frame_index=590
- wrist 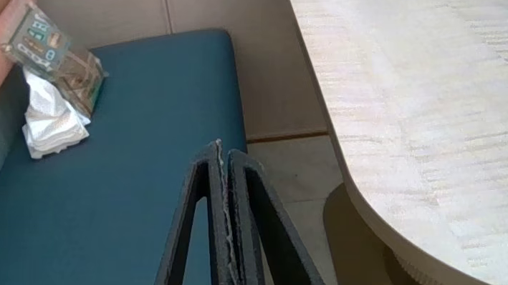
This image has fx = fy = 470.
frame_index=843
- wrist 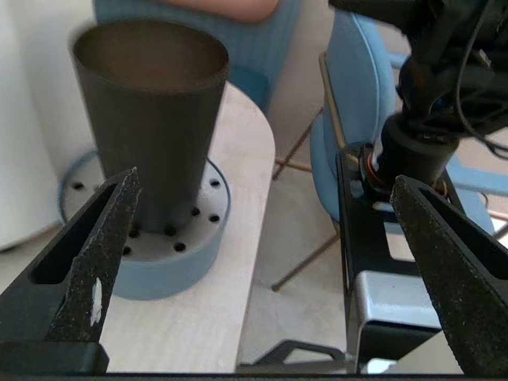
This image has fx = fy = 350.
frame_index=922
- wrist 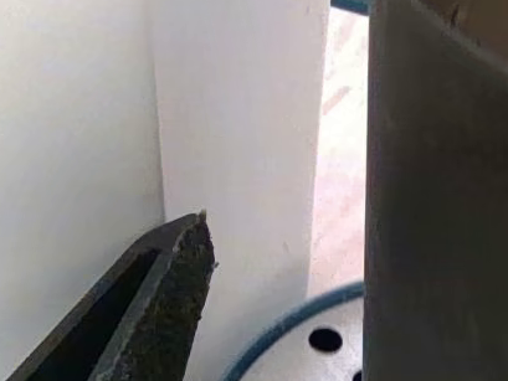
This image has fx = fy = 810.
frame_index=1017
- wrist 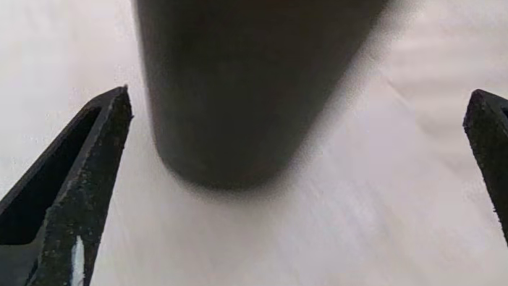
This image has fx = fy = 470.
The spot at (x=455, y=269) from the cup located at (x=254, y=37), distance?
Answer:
Around 0.124 m
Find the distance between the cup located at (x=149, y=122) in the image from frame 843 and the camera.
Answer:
Around 0.155 m
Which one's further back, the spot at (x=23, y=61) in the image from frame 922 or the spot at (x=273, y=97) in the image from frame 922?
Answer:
The spot at (x=273, y=97) in the image from frame 922
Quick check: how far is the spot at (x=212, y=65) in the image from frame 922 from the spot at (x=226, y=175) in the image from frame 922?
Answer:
Around 0.025 m
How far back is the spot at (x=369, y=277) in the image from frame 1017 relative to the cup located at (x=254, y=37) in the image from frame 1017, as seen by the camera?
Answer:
Around 0.065 m
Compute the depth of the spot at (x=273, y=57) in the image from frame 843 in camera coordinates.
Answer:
Around 1.170 m
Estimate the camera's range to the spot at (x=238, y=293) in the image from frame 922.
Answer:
Around 0.180 m
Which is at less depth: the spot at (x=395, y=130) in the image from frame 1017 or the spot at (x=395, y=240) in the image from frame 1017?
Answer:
The spot at (x=395, y=240) in the image from frame 1017
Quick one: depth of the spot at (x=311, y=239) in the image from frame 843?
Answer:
Around 1.306 m
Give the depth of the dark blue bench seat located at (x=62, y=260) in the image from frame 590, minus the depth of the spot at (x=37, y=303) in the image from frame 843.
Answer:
0.642 m
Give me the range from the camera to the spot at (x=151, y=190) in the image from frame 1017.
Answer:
Around 0.170 m
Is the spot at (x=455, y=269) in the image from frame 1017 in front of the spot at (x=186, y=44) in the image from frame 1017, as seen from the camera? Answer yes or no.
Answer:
No
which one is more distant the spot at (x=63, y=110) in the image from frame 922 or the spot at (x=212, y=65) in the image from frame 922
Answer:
The spot at (x=212, y=65) in the image from frame 922
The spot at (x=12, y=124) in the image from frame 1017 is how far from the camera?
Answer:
Around 0.175 m
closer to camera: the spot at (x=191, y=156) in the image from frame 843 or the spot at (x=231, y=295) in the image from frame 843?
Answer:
The spot at (x=191, y=156) in the image from frame 843
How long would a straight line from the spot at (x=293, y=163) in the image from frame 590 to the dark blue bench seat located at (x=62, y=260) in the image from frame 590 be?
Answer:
Around 0.990 m
